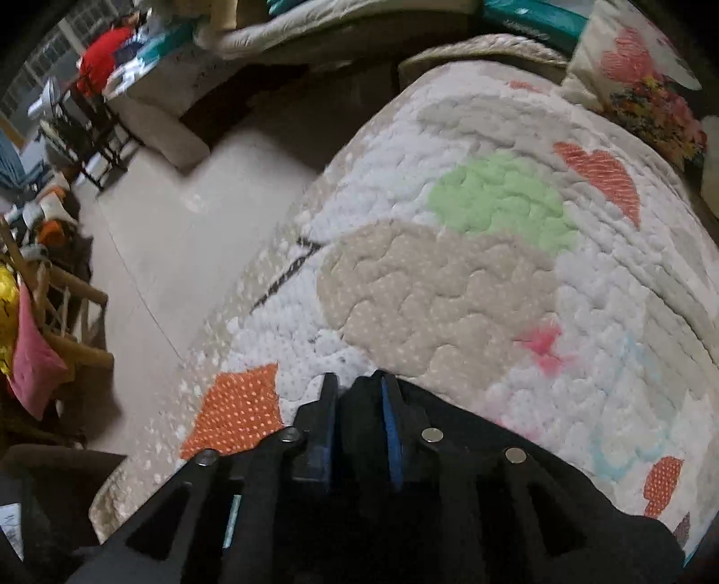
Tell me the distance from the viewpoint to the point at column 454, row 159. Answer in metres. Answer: The point at column 454, row 159 sits about 0.164 metres away.
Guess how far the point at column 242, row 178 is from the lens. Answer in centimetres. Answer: Looks like 70.9 centimetres.
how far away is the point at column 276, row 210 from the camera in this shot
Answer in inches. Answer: Maybe 25.3 inches.
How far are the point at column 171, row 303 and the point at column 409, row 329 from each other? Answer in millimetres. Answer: That's roughly 711 millimetres.
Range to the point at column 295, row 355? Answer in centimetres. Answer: Somewhere near 14.8 centimetres.
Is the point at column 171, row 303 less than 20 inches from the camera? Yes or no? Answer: no
